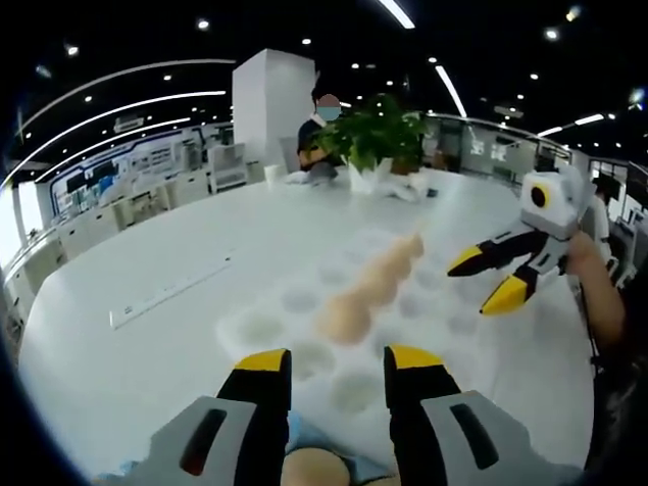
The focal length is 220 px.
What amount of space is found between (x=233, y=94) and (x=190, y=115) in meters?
2.55

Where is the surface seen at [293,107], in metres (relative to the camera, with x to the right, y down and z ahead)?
(-0.482, -2.053, 2.814)

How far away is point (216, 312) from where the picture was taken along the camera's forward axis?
228mm

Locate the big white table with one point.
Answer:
(120, 355)

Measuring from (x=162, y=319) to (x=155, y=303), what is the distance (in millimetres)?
43

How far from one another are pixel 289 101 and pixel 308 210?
9.945 feet

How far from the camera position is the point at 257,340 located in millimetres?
159

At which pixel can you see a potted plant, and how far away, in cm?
[376, 136], 50.9 cm

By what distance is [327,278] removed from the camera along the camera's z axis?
23.5cm

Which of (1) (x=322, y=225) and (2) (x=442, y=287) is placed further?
(1) (x=322, y=225)

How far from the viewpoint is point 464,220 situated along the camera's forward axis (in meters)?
0.47

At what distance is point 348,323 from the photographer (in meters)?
0.16

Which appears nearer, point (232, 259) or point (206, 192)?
point (232, 259)

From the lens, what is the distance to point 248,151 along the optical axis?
9.922 ft

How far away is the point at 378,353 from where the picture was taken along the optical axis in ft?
0.47

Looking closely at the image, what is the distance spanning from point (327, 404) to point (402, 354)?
0.06 metres

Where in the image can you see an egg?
[312,470]

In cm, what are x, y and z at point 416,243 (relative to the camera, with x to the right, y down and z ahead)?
(12.3, 0.0, 26.9)

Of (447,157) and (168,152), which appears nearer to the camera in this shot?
(168,152)

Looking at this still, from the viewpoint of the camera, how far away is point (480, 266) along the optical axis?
191mm

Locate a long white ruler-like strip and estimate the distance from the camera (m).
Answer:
(166, 294), 0.253 m
